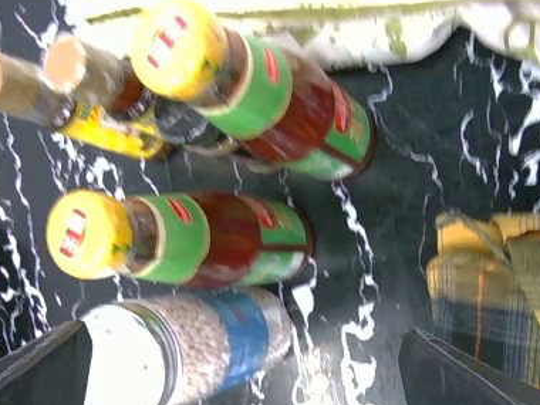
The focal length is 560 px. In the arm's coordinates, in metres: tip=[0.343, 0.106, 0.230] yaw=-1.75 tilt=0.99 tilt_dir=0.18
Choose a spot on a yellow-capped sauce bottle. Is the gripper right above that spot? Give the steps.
Yellow-capped sauce bottle: at (257, 90)
Spot straight below the gripper: (410, 308)
Offset right in the picture ≈ -0.025 m
Offset up in the picture ≈ 0.091 m
Picture right, in the arm's axes = (cos(yaw), sin(yaw)) = (cos(-1.75), sin(-1.75)) = (-0.178, -0.984)
Picture up, in the arm's axes = (-sin(yaw), cos(yaw)) = (0.984, -0.178)
Move = offset right · picture right + offset up · picture up = -0.025 · (-0.178, -0.984) + 0.091 · (0.984, -0.178) = (0.094, 0.008) m
Goal = tip + move = (0.343, 0.106) + (0.094, 0.008) = (0.437, 0.114) m
Length of the move = √(0.094² + 0.008²) = 0.094 m
Lined up (within 0.02 m)? 0.094 ≥ 0.02, so no
